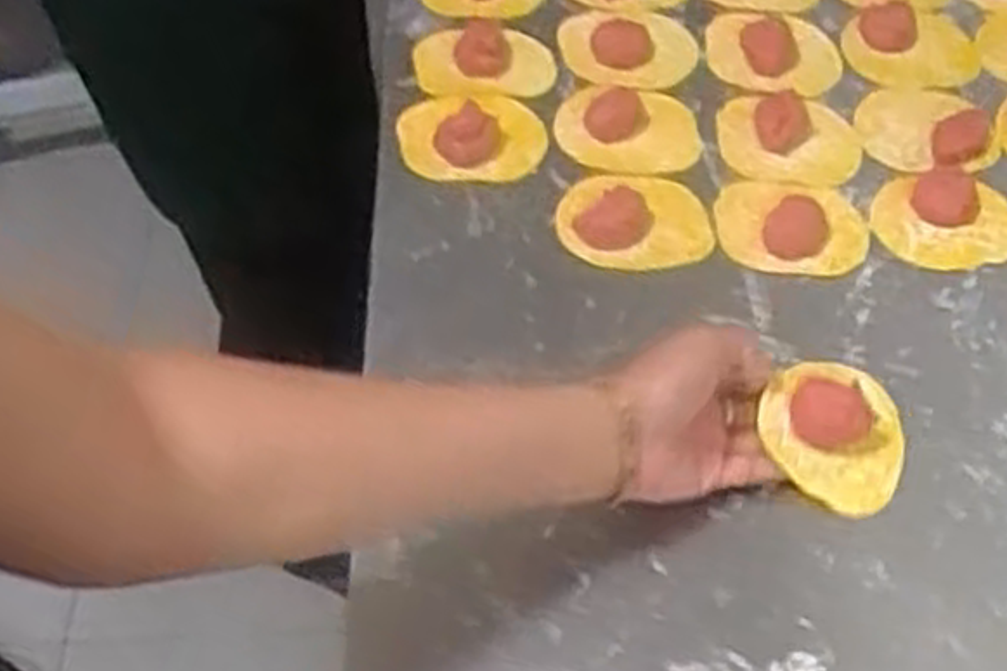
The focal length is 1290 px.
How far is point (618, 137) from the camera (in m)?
0.787
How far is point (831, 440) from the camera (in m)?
0.643
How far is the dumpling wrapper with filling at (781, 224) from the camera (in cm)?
75.5
